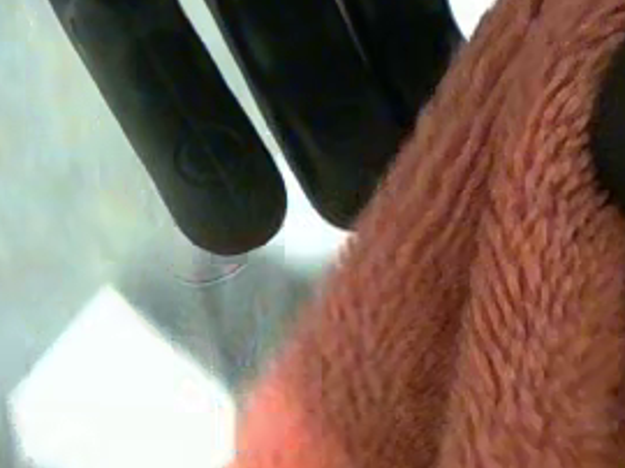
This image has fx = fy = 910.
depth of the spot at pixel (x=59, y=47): 55.7 cm
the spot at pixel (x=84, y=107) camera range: 56.7 cm
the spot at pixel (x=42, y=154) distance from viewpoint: 56.5 cm
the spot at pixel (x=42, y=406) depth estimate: 59.2 cm
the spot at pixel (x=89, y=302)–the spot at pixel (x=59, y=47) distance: 15.3 cm
